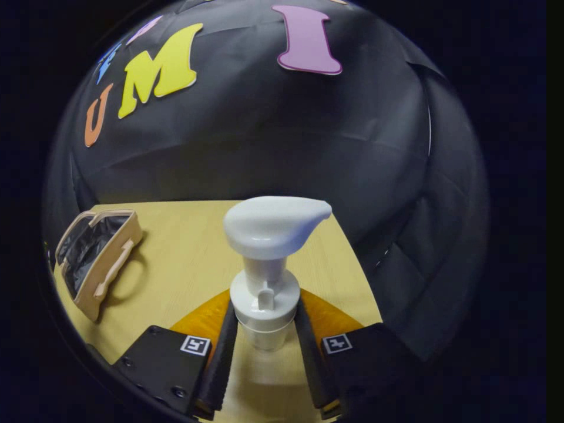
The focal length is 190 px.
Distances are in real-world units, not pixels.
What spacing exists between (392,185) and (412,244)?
0.950 ft

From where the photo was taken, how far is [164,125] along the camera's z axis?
0.45m

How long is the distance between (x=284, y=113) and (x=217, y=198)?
1.193 feet

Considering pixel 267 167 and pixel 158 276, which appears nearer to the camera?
pixel 158 276

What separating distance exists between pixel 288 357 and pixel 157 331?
184 millimetres

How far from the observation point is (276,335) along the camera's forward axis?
121 mm

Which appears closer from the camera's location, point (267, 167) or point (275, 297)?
point (275, 297)

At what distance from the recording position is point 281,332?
12.1 centimetres

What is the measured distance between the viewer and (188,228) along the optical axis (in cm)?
42.8

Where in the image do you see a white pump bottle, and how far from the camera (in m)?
[267,259], 0.083 m

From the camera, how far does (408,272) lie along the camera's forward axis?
0.65 meters

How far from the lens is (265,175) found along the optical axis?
0.57 m

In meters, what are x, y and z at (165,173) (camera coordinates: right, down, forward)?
(-0.368, -0.152, 0.535)

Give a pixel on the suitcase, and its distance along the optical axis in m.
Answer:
[109, 267], 0.232 m

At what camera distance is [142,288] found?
0.25 meters

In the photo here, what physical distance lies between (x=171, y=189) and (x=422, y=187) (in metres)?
0.92

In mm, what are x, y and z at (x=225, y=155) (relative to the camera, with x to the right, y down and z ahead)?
(-159, -187, 527)

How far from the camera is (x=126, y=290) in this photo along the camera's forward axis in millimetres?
234

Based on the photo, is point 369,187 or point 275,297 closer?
point 275,297
